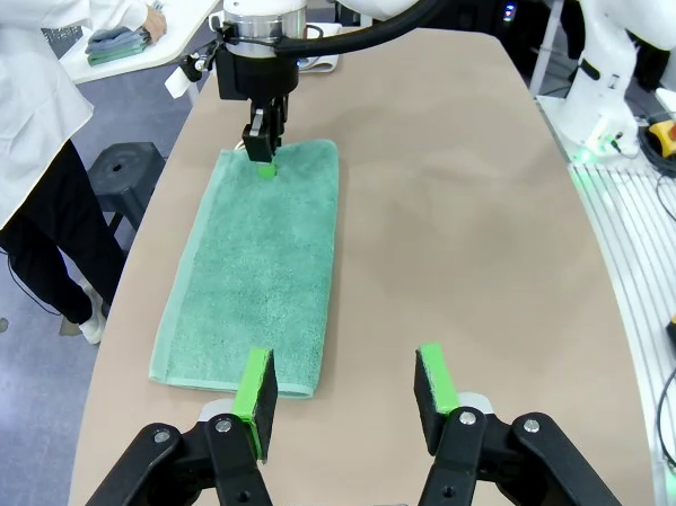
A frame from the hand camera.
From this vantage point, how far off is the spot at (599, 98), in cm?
About 66 cm
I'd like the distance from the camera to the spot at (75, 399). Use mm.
About 1223 mm
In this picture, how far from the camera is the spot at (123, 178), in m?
About 1.25 m
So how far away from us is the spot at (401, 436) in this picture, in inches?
About 13 in
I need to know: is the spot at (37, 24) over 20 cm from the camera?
Yes
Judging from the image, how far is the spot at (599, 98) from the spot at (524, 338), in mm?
About 585 mm
